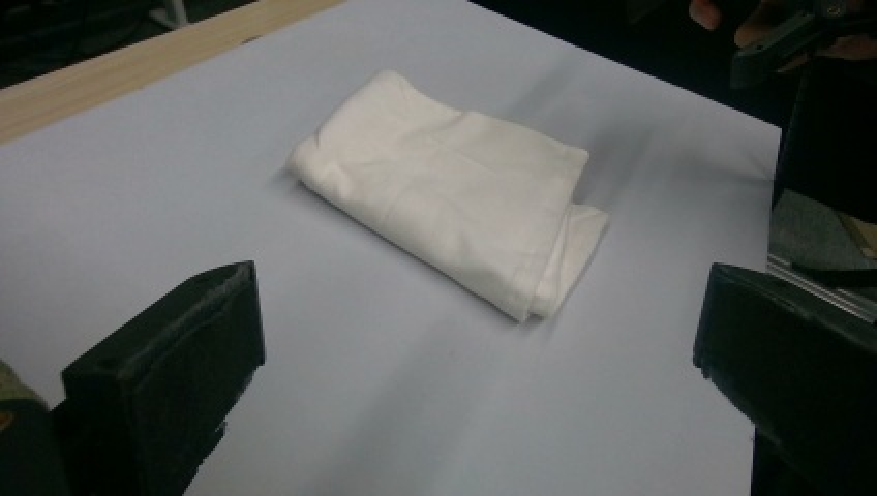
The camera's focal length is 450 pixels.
Determine the length of the cloth. Answer in mm. Roughly is fine.
210 mm
